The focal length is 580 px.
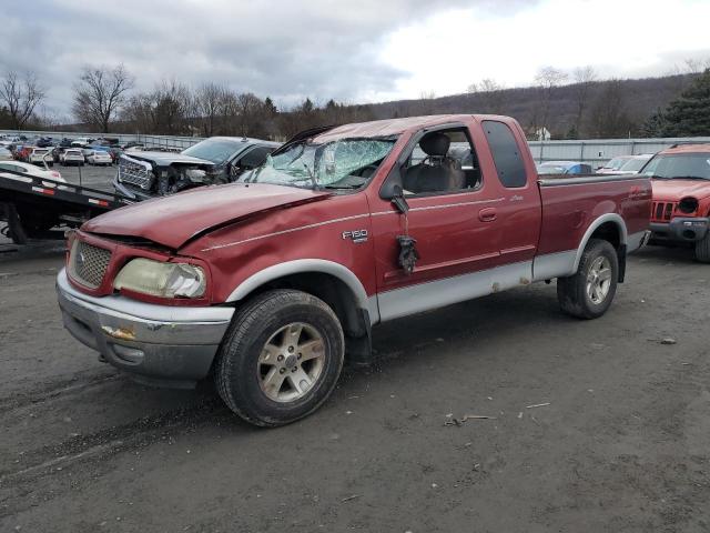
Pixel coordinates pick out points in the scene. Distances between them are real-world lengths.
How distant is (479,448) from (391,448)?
52 centimetres

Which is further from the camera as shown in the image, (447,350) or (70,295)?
(447,350)

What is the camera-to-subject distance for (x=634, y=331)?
218 inches

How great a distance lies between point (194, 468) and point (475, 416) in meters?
1.76

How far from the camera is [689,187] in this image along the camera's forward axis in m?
9.12

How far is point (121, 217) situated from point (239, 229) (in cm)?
96

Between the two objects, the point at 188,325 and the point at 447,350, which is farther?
the point at 447,350

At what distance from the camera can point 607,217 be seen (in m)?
5.73

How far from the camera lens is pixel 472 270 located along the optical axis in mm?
4586

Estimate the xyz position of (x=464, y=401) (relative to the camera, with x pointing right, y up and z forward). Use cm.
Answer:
(75, -93, 398)

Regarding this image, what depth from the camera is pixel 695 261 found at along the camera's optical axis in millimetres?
9297

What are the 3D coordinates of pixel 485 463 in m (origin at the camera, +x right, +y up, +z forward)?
(0.72, -1.09, 3.19)

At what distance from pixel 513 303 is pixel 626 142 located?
26.2 meters

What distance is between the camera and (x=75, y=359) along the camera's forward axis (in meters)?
4.82

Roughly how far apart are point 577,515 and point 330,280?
1989 millimetres

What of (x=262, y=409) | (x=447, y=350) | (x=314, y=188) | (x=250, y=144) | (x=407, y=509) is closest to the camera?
(x=407, y=509)

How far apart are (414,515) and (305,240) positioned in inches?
66.0

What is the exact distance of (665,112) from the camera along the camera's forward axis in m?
48.1

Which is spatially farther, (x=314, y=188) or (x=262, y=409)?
(x=314, y=188)

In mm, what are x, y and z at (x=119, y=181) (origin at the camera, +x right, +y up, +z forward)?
(-4430, 1595, 10844)

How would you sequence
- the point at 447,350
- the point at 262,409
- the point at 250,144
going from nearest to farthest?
the point at 262,409, the point at 447,350, the point at 250,144

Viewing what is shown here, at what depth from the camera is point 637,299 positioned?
679 cm

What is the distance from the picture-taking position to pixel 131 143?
217ft
